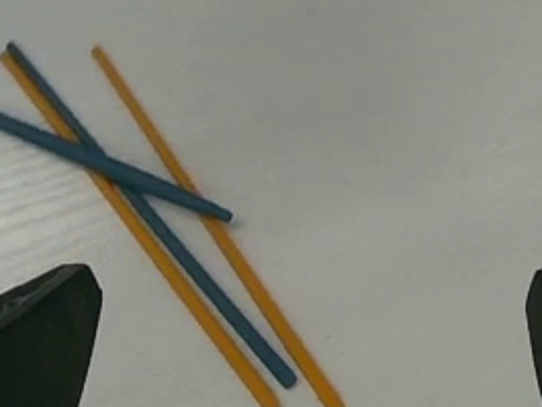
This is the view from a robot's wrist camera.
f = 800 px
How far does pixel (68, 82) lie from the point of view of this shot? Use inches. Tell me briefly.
Seen from the camera, pixel (68, 82) lies at a depth of 14 inches.
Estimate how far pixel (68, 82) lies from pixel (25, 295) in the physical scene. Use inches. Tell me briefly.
The segment joining pixel (25, 295) and pixel (68, 82) has a length of 9 inches.
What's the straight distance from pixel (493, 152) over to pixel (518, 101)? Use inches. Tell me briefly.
The 3D distance between pixel (493, 152) and pixel (518, 101) comes to 1 inch.
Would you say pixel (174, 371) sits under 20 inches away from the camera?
yep
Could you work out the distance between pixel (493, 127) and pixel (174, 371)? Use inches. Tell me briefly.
The actual distance between pixel (493, 127) and pixel (174, 371) is close to 7 inches.
